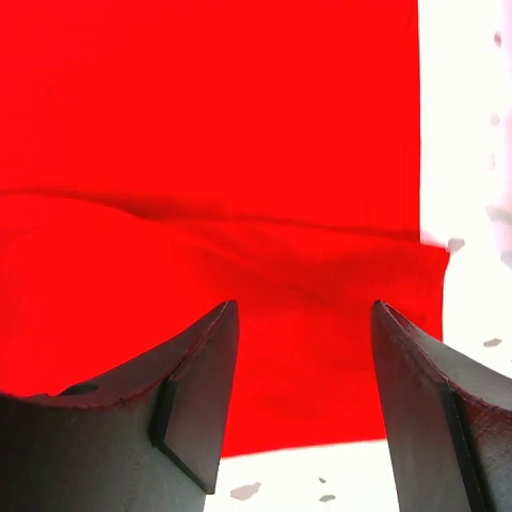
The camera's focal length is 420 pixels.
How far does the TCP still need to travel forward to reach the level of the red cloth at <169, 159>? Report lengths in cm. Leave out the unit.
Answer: 8.5
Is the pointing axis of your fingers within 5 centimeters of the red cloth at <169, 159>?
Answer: nope
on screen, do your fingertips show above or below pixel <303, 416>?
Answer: above
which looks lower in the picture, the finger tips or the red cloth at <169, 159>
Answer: the finger tips
